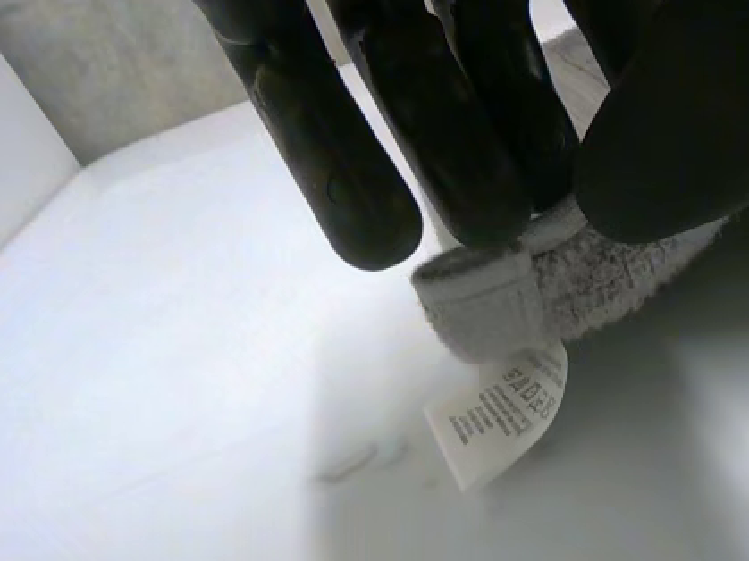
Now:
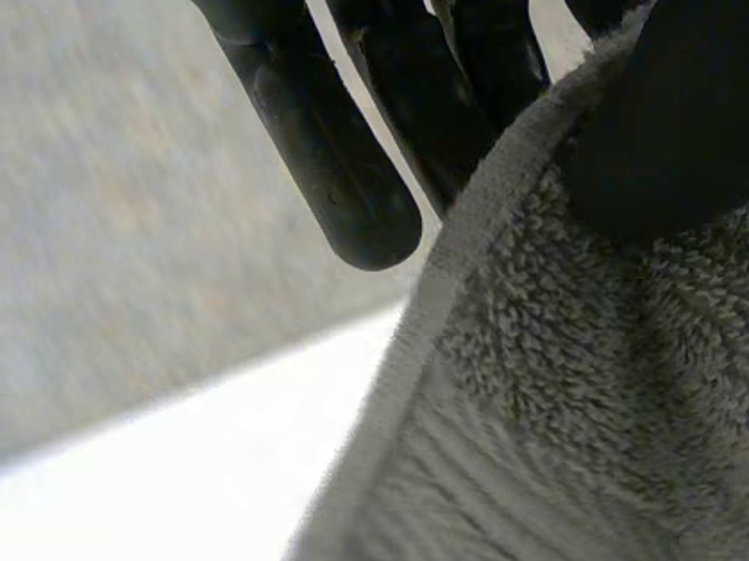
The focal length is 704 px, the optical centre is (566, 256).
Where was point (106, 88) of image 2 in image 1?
out of view
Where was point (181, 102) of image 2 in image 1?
out of view
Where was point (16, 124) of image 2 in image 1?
out of view
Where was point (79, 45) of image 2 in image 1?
out of view
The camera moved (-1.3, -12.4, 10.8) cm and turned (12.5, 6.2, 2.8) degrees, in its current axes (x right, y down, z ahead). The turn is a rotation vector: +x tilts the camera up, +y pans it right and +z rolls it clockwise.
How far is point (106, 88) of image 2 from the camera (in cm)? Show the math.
Match in image 1: out of view, so can't triangulate
Estimated depth ≈ 49.6 cm
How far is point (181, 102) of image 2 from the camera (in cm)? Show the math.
Match in image 1: out of view, so can't triangulate
Estimated depth ≈ 51.6 cm
